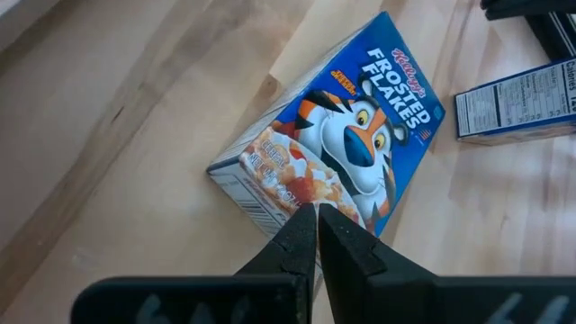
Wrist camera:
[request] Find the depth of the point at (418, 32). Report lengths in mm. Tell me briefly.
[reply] Relative to the camera, the point at (418, 32) sits at a depth of 240 millimetres.
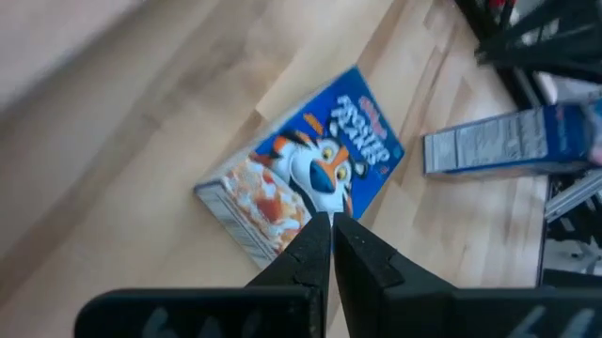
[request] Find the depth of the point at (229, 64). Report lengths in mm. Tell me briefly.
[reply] Relative to the camera, the point at (229, 64) sits at a depth of 189 millimetres.
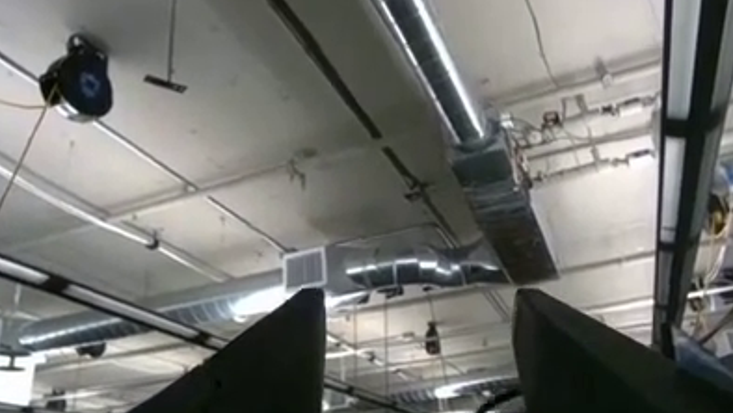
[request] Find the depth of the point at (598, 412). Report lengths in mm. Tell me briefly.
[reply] Relative to the camera, the point at (598, 412) sits at a depth of 75 millimetres.
